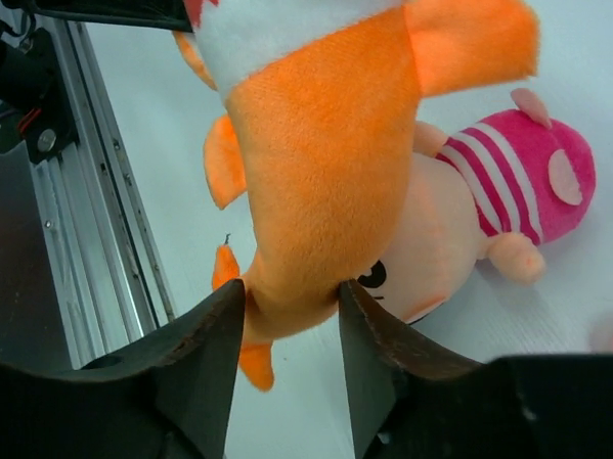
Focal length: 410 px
(1) What's the distance to point (266, 291) from the camera position in cm? A rough figure will do. Don't use digits.
Solution: Fifteen centimetres.
(2) Could you estimate how far point (75, 314) is from the camera in cm? A rough figure will do. Don't use digits.
Solution: Forty centimetres.
(3) For this image, determine the depth of point (274, 53). Report lengths in cm. A rough figure will do. Don't use digits.
Solution: Twelve centimetres.
(4) distance from point (272, 414) to point (176, 433) in cm? A rough figure will do. Don't use digits.
Solution: Twenty-six centimetres.
(5) Does point (272, 414) or point (588, 220) sit farther from the camera?
Solution: Point (272, 414).
(6) Between point (176, 433) and point (404, 300), which is nearer the lens?
Solution: Point (176, 433).
